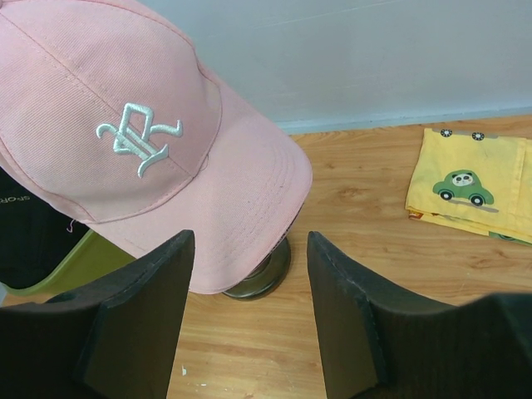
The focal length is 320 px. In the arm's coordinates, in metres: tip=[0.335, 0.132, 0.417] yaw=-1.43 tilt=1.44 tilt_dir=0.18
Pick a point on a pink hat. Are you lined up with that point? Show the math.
Pink hat: pixel (125, 133)
Spot straight below the gripper: (336, 352)
Error right in the picture ≈ -0.076 m
Error up in the picture ≈ 0.072 m
Picture right, in the arm's axes = (cos(yaw), sin(yaw)) = (cos(-1.43), sin(-1.43)) = (0.140, -0.990)
Picture up, in the arm's axes = (-sin(yaw), cos(yaw)) = (0.990, 0.140)
Move = error right * picture right + error up * picture up = -0.076 * (0.140, -0.990) + 0.072 * (0.990, 0.140) = (0.061, 0.085) m
New position = tip + move = (0.335, 0.132) + (0.061, 0.085) = (0.396, 0.217) m
Distance to move = sqrt(0.061^2 + 0.085^2) = 0.105 m
Lined up (within 0.02 m)? 0.105 >= 0.02, so no
